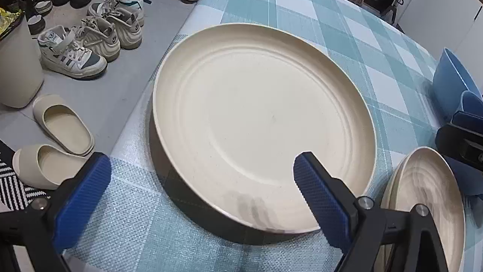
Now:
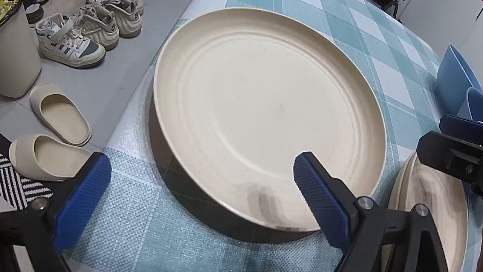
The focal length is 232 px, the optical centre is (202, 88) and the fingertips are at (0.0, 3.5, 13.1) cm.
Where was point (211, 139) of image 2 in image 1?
[206, 149]
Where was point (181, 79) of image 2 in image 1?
[178, 93]
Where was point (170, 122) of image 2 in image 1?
[168, 133]
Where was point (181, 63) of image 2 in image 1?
[179, 77]
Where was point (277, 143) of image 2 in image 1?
[270, 150]
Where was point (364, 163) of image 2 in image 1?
[356, 169]
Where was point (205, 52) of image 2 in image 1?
[202, 67]
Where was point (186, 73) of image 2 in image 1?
[183, 88]
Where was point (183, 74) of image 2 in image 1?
[180, 89]
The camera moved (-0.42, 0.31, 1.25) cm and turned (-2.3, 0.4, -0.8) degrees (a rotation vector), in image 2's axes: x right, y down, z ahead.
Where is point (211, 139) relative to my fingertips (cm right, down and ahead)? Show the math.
Match in image 1: (206, 149)
Lens distortion: small
Without the rotation = (206, 149) rotated by (2.3, -0.4, 0.8) degrees = (204, 139)
Disparity in x = 204 − 211 = -7 px, too small to triangulate
Depth ≈ 14.9 cm
Right of the camera = (x − centre x) × depth ÷ focal length = (211 − 202) × 14.9 ÷ 232 = 0.6 cm
Down from the camera = (y − centre y) × depth ÷ focal length = (139 − 88) × 14.9 ÷ 232 = 3.3 cm
Offset = (right, down, depth) − fingertips = (0.6, 3.3, 14.9) − (0.0, 3.5, 13.1) = (0.6, -0.2, 1.8) cm
Between the fingers? no
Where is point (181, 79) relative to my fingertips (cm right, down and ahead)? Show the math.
Match in image 1: (178, 93)
Lens distortion: small
Without the rotation = (178, 93) rotated by (2.3, -0.4, 0.8) degrees = (176, 83)
Disparity in x = 176 − 181 = -5 px, too small to triangulate
Depth ≈ 16.7 cm
Right of the camera = (x − centre x) × depth ÷ focal length = (181 − 202) × 16.7 ÷ 232 = -1.5 cm
Down from the camera = (y − centre y) × depth ÷ focal length = (79 − 88) × 16.7 ÷ 232 = -0.6 cm
Offset = (right, down, depth) − fingertips = (-1.5, -0.6, 16.7) − (0.0, 3.5, 13.1) = (-1.5, -4.1, 3.6) cm
Between the fingers? no
